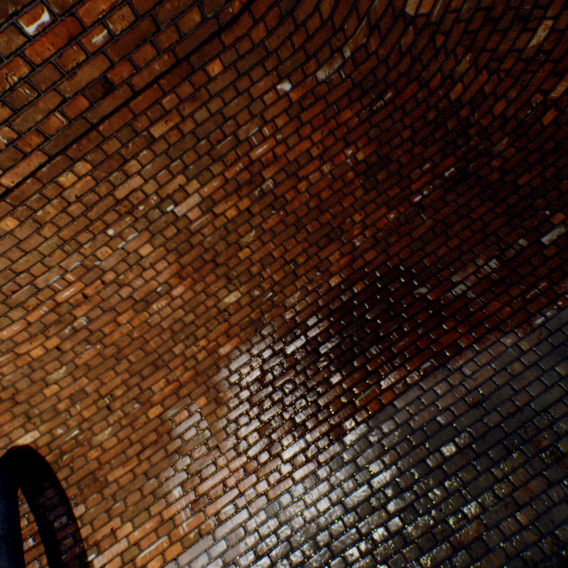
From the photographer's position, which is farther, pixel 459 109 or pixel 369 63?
pixel 459 109

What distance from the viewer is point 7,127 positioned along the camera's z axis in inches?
64.8

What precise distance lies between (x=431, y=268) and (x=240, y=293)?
1.86 m

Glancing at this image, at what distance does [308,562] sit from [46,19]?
12.8 feet

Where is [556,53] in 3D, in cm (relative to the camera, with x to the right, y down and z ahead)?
(227, -192, 236)

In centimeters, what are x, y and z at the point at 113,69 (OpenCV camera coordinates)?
(-103, -129, 171)

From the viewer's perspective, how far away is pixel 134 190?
7.53ft

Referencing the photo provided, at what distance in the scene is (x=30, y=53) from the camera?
4.87ft

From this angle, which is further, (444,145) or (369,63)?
(444,145)

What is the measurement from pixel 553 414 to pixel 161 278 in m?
3.41

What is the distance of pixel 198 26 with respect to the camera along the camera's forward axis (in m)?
1.77

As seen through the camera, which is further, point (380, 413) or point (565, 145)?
point (565, 145)

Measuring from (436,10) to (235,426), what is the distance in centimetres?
394

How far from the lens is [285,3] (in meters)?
1.99

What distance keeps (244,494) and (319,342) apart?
1507mm

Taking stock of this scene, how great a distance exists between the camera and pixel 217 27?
71.9 inches

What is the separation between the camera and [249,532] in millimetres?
2434

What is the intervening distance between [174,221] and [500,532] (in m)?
3.47

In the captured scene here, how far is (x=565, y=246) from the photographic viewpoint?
251 centimetres

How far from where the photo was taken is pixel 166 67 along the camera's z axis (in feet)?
6.02

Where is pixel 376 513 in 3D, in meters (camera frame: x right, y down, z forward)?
(0.74, 1.82, 2.25)
